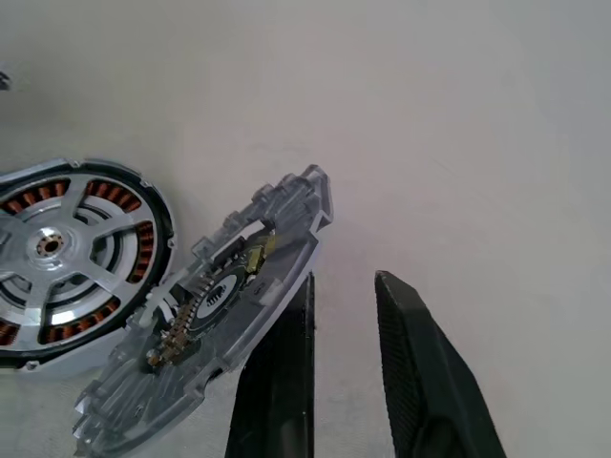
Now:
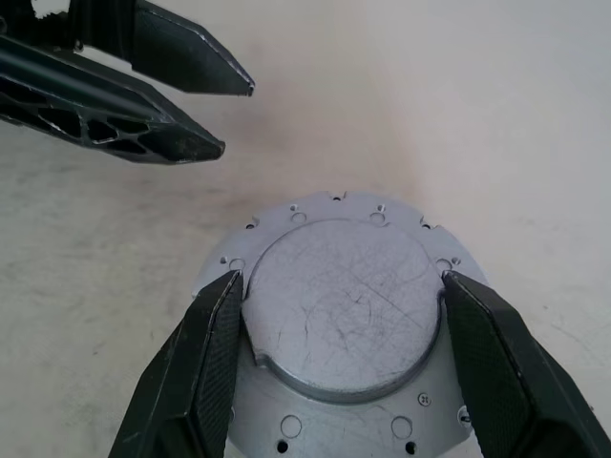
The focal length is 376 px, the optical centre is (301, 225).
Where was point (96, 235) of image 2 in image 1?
out of view
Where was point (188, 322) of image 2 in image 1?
on the gripper
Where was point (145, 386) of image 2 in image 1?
on the gripper
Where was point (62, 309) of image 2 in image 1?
out of view
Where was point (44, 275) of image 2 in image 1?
out of view
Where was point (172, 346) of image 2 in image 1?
on the gripper
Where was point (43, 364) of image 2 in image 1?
out of view
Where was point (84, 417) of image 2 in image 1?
out of view
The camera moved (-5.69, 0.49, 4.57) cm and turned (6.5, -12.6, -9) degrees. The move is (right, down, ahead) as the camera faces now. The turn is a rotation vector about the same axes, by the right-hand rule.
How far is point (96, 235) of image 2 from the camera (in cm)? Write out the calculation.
Match in image 1: out of view, so can't triangulate
Depth ≈ 15.8 cm
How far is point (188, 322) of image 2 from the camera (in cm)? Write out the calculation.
Match in image 1: it moves with the camera, so can't triangulate
Depth ≈ 7.7 cm
